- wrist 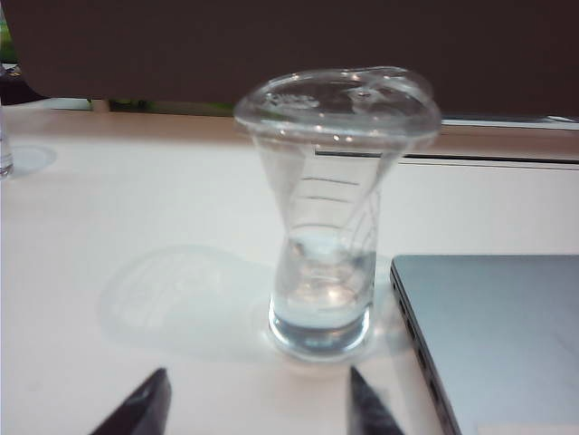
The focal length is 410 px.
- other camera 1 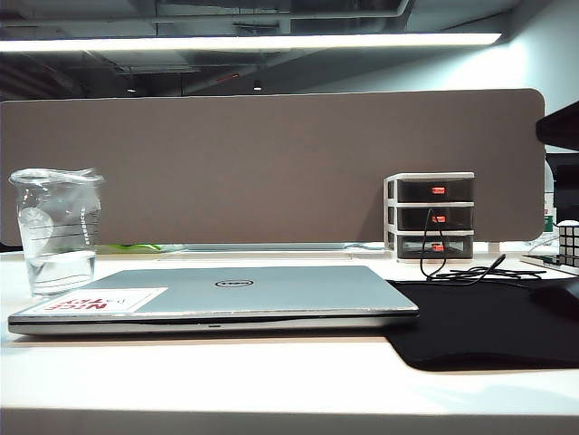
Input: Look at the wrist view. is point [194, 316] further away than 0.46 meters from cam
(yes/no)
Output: no
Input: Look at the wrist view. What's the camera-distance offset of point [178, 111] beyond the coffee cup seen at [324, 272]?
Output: 0.403 meters
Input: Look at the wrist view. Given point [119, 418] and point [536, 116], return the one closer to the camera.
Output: point [119, 418]
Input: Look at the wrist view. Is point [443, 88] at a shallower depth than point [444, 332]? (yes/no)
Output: no
